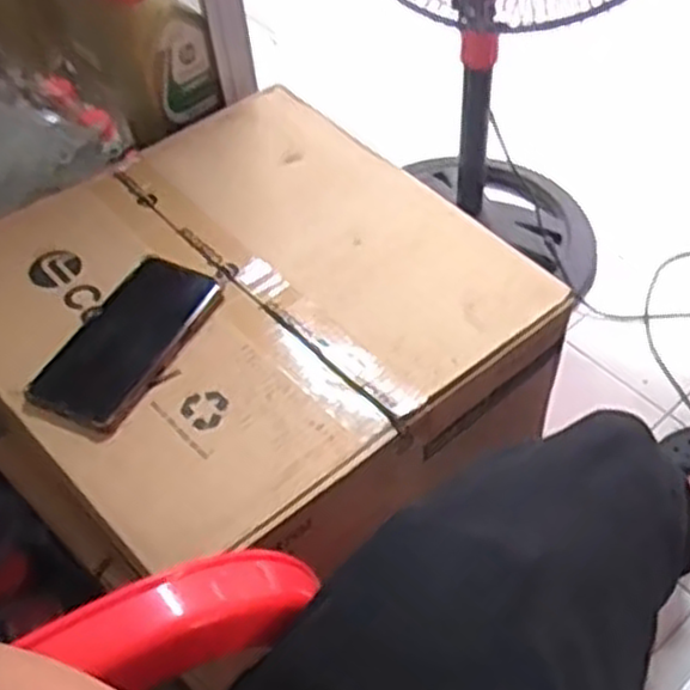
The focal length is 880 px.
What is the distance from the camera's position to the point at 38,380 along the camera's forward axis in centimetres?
69.5

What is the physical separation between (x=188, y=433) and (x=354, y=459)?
5.00 inches

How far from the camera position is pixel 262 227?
31.79 inches

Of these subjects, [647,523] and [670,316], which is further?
[670,316]

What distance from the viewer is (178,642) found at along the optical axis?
45.7 cm

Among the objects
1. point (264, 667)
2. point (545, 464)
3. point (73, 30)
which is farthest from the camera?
point (73, 30)

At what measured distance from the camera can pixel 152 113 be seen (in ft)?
3.040

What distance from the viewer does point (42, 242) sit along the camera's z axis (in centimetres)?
79.7

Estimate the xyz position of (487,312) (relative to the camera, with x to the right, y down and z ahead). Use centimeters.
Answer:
(11.7, -2.5, 71.6)

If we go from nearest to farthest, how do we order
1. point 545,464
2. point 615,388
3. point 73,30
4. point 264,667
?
point 264,667
point 545,464
point 73,30
point 615,388

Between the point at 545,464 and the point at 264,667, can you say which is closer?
the point at 264,667

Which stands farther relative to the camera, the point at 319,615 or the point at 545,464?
the point at 545,464

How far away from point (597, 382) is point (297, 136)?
642 mm

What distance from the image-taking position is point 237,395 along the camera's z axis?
2.235 feet

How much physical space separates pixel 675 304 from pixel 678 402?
195 mm

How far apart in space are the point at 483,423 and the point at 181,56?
0.459 metres

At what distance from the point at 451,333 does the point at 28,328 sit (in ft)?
1.112

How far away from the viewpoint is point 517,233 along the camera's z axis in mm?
1353

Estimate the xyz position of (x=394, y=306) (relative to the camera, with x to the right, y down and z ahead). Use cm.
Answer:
(4.1, -3.0, 72.4)

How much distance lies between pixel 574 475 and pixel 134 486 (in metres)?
0.311

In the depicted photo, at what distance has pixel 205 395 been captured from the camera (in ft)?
2.235

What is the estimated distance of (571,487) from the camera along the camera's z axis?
21.30 inches

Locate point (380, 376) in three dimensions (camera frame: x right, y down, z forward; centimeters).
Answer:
(2.9, 2.5, 68.3)
